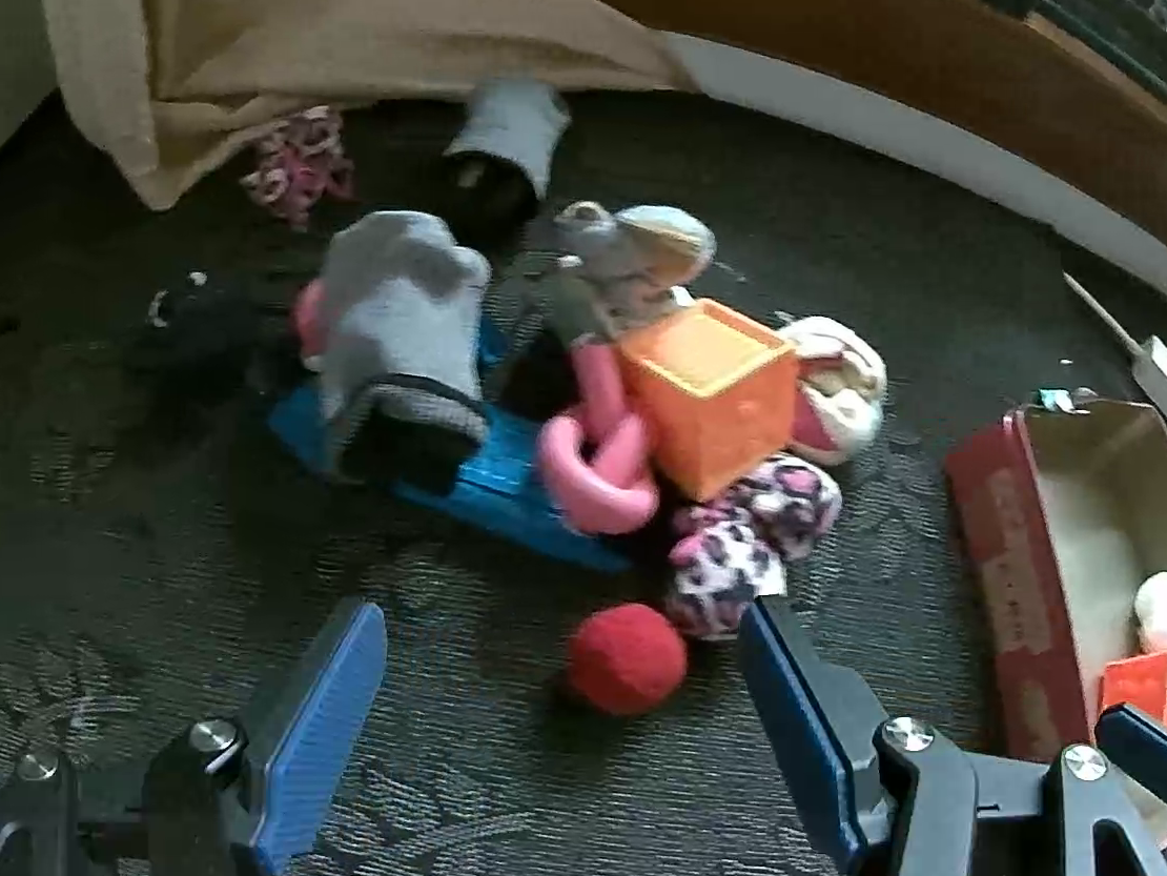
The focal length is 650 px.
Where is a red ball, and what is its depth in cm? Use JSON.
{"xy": [622, 658], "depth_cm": 20.8}
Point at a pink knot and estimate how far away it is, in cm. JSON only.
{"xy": [600, 456], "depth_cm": 23.7}
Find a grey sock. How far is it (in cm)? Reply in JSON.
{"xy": [401, 325], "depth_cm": 21.1}
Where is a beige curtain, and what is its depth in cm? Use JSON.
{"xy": [341, 1], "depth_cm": 31.9}
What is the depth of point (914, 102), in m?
0.394
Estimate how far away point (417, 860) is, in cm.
19.7
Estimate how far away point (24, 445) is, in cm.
24.4
